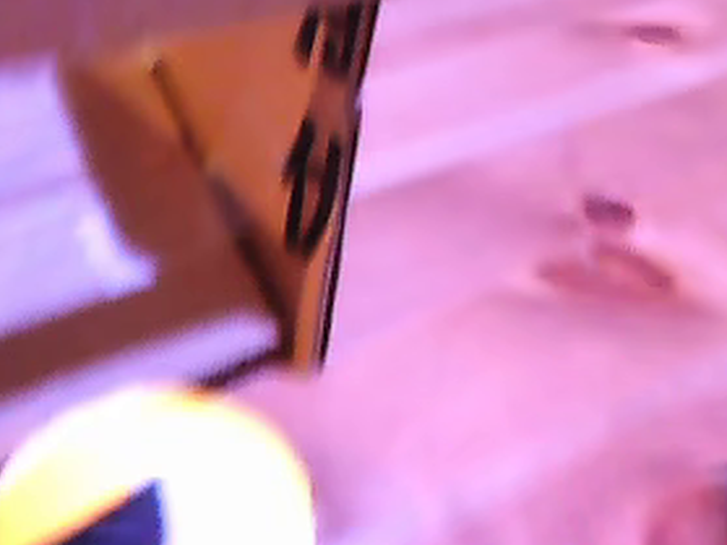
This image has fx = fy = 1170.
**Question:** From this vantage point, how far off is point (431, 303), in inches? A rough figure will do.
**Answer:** 12 in

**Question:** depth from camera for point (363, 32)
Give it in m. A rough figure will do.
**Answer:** 0.22 m

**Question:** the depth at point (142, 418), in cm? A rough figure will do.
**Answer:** 21 cm

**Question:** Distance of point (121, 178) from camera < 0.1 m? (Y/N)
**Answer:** N

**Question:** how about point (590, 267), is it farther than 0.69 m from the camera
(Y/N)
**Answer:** N

